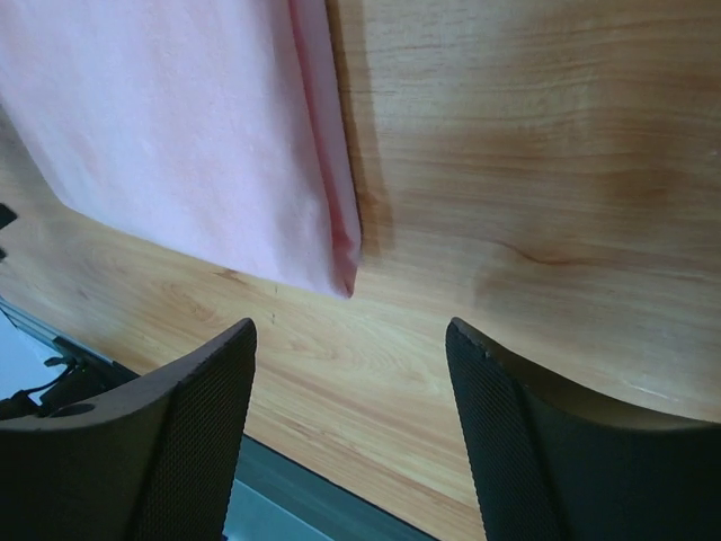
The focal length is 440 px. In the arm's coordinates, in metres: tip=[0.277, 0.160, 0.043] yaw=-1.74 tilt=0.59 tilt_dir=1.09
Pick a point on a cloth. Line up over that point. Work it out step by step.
Cloth: pixel (192, 174)
Spot straight below the gripper: (394, 280)
Gap right in the image ≈ -0.074 m
Gap up in the image ≈ 0.036 m
Image right, in the arm's axes = (cos(yaw), sin(yaw)) = (cos(-1.74), sin(-1.74)) = (-0.168, -0.986)
Image up, in the arm's axes = (-sin(yaw), cos(yaw)) = (0.986, -0.168)
Move = gap right × image right + gap up × image up = -0.074 × (-0.168, -0.986) + 0.036 × (0.986, -0.168) = (0.048, 0.067) m
Target = tip + move = (0.277, 0.160) + (0.048, 0.067) = (0.325, 0.227) m
Distance to move = √(0.048² + 0.067²) = 0.082 m
Lined up before the move (within 0.02 m)? 0.082 ≥ 0.02, so no
